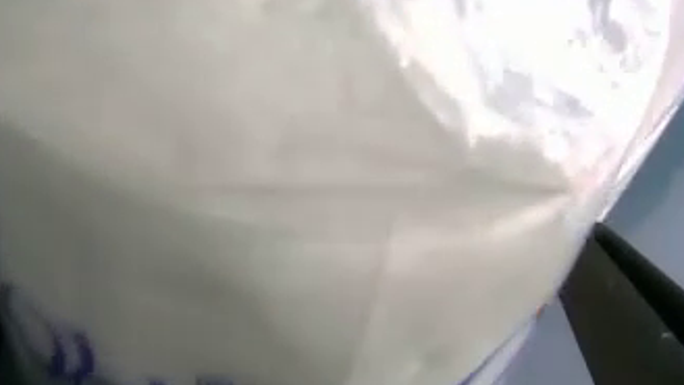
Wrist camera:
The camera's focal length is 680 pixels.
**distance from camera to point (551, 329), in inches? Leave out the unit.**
10.3

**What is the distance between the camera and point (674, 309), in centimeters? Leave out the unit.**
10.3

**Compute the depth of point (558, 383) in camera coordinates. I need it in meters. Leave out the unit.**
0.242

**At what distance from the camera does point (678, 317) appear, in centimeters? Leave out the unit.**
10.2

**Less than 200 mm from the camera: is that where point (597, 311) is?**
yes

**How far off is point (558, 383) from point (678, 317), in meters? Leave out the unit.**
0.150

